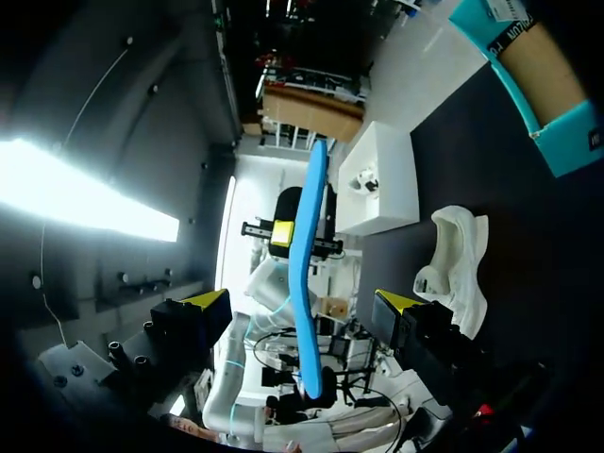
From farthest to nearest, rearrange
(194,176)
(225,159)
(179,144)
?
(225,159)
(194,176)
(179,144)

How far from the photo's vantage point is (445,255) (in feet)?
1.034

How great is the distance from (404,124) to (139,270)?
423.0 cm

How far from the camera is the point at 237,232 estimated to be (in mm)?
4728

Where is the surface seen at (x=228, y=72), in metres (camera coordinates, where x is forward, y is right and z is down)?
(2.780, -1.405, -2.825)

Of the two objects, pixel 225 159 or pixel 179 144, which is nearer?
pixel 179 144

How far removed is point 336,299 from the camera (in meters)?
2.967

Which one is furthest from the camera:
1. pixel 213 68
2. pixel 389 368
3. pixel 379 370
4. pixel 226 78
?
pixel 226 78

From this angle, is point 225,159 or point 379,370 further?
point 225,159

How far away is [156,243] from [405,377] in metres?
4.038

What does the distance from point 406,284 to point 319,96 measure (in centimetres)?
330.0

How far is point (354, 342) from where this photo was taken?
170.2cm

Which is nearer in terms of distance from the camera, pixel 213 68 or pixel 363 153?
pixel 363 153

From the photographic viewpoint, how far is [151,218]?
5.255 feet

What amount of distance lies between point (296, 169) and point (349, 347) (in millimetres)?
4350

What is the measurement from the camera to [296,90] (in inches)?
111.80

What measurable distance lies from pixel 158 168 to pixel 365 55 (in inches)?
172.63

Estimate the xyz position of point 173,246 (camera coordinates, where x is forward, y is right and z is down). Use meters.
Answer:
(3.527, -2.728, 0.508)

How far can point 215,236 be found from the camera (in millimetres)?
4608

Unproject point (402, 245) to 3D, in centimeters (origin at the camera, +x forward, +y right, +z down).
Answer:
(57.0, 30.9, 7.3)

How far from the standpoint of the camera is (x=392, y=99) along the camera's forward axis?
201.3cm

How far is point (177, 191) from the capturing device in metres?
3.553

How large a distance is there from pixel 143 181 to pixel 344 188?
3175mm
